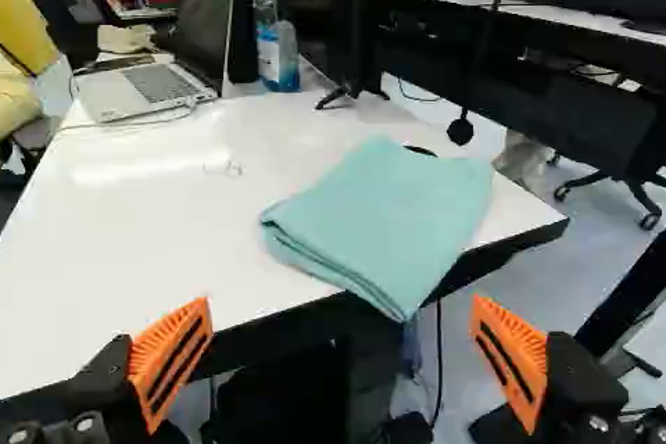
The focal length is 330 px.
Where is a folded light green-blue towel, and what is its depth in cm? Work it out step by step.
Pixel: (387, 221)
Endpoints: (321, 177), (462, 253)
Apparent size = √((462 − 321)² + (253 − 177)²) = 160 px
Physical size ≈ 18.4 cm
Distance = focal length × physical size ÷ apparent size = 330 × 18.4 ÷ 160 = 37.9 cm
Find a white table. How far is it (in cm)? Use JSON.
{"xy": [157, 261], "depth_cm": 31.7}
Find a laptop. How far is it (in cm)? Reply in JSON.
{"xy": [163, 82], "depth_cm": 71.7}
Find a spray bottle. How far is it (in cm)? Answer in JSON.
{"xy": [275, 25], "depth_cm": 64.1}
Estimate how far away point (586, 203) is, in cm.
172.7
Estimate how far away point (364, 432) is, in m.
0.672
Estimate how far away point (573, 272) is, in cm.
135.9
